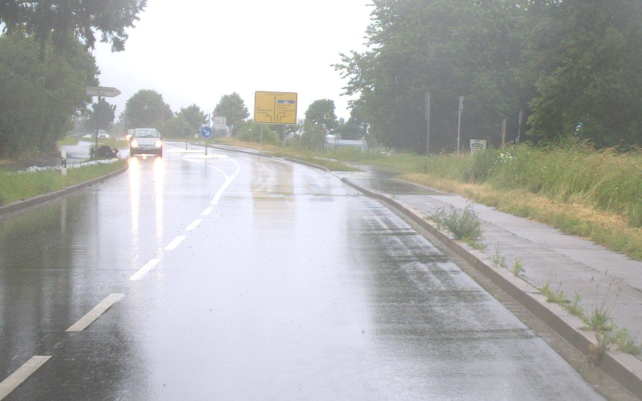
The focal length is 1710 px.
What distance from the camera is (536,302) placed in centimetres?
1518

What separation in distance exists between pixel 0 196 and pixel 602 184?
1076 cm

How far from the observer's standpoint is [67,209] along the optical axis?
128ft

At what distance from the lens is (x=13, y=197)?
31.8 m

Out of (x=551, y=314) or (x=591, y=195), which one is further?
(x=591, y=195)

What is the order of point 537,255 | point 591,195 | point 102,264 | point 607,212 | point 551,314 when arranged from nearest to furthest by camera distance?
1. point 551,314
2. point 537,255
3. point 607,212
4. point 591,195
5. point 102,264

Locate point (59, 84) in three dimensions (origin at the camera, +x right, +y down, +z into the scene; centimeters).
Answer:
(-984, -433, 6425)

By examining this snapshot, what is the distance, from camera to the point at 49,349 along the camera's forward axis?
12144 mm

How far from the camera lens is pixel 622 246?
2155 centimetres

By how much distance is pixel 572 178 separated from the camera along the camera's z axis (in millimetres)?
32614

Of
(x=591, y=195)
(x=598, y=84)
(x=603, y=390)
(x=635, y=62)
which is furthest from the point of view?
(x=598, y=84)

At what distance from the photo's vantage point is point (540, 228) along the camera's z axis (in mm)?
25626

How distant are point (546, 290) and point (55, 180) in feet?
79.0

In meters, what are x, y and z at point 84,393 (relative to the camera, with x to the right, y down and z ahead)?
(-1.37, 1.11, 9.93)

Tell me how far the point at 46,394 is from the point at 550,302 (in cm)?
563

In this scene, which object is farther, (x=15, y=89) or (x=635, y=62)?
(x=635, y=62)

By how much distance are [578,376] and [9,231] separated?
21.7m

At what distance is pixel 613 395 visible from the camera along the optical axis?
11.1 m

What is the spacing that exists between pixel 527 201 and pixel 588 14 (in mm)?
37095

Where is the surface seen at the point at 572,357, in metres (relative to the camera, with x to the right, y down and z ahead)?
(1.73, 1.07, 11.72)

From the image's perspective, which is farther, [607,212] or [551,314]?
[607,212]

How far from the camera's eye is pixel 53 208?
3789cm

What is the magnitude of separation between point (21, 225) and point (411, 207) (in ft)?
25.4
